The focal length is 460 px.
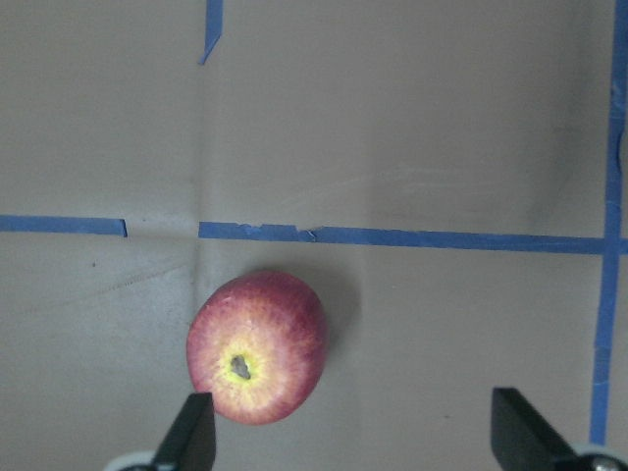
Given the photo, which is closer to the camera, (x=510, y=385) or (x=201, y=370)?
(x=201, y=370)

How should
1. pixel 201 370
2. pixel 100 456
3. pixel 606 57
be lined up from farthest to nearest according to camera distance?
pixel 100 456 → pixel 606 57 → pixel 201 370

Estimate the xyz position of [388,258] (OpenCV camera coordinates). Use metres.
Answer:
(0.044, 0.014, 0.278)

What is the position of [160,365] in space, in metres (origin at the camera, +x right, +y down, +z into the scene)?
(-0.097, 0.081, 0.286)

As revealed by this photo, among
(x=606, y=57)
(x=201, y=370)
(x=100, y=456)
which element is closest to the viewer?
(x=201, y=370)

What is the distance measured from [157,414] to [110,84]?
20.6 centimetres

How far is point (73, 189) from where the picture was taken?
0.281 meters

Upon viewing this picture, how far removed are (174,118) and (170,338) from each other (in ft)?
0.444

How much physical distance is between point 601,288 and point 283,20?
0.252 m

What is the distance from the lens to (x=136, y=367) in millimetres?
286

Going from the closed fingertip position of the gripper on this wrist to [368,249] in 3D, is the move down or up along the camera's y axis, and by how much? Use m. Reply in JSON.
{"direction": "up", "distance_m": 0.049}

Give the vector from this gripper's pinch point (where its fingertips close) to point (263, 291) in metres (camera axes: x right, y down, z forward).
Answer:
(-0.039, -0.028, 0.079)

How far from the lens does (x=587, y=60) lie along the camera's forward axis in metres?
0.269

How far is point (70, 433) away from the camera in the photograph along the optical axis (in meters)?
0.290

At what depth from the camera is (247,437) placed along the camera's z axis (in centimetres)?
28.6

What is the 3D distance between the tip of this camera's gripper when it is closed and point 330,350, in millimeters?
123

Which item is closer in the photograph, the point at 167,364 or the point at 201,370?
the point at 201,370

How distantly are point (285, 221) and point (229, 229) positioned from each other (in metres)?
0.035

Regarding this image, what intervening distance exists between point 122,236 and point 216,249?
0.059 metres

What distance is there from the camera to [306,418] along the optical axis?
285 mm

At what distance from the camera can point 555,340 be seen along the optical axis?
0.913ft

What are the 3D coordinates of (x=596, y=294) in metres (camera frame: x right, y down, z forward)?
(0.170, 0.036, 0.276)

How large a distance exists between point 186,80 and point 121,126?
0.049 meters

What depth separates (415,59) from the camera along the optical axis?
0.272 m

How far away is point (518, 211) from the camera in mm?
275

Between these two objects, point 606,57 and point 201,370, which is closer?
point 201,370

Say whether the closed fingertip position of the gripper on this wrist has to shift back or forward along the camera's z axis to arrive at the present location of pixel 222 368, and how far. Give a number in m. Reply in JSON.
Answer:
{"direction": "forward", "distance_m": 0.067}
